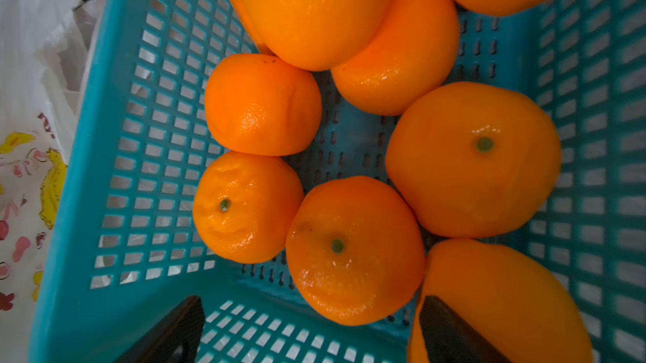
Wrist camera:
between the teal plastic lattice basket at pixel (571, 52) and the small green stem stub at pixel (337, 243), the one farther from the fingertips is the teal plastic lattice basket.
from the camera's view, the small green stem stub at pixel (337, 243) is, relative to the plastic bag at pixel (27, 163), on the right.
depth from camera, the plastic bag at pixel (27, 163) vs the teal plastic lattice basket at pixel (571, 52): farther
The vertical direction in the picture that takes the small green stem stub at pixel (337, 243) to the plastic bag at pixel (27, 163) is up.
